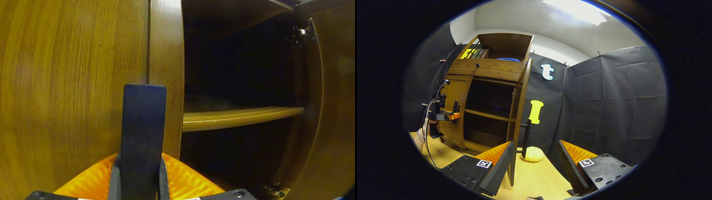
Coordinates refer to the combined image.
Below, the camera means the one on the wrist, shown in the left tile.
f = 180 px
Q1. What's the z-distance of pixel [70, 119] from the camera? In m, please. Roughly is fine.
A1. 0.14 metres

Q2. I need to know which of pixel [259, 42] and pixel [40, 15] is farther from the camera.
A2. Pixel [259, 42]

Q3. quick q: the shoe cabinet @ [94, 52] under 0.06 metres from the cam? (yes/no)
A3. No

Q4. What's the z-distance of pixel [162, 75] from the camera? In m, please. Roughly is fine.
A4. 0.17 metres

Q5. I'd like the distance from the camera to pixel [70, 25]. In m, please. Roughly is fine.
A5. 0.13 metres

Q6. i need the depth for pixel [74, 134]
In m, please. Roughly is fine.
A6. 0.15 metres

